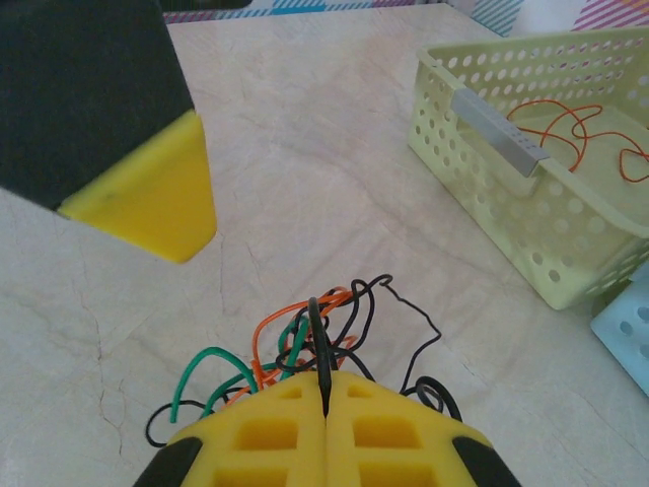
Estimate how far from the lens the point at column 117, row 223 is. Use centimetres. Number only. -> 8.2
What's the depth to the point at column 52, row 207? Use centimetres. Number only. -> 7.4
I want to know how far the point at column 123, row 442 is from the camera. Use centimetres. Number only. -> 18.1
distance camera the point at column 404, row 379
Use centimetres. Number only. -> 21.4
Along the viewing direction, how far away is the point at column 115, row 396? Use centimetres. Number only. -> 19.5
